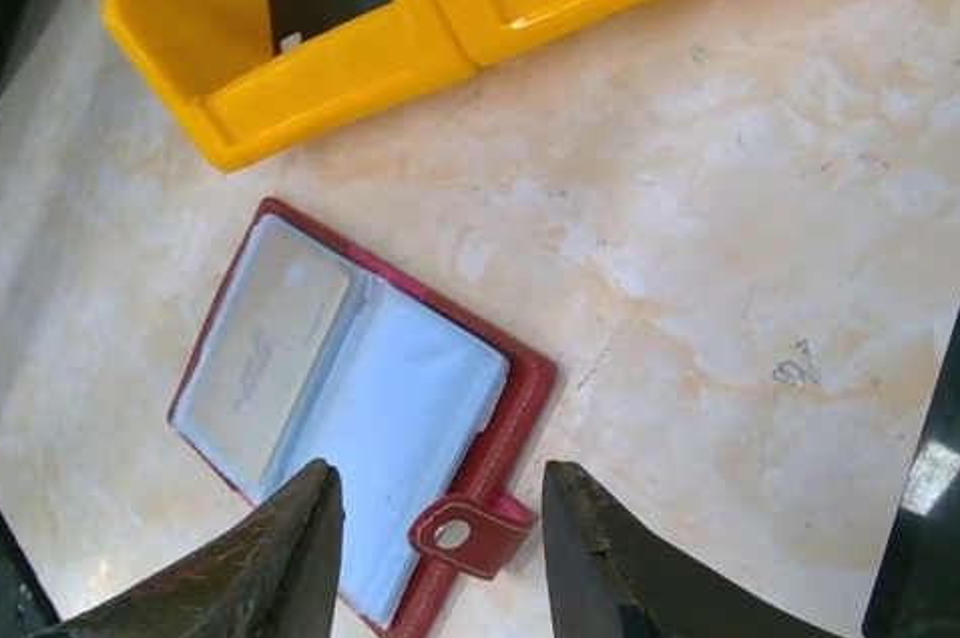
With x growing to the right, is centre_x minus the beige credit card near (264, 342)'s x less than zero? no
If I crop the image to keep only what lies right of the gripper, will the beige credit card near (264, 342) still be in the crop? no
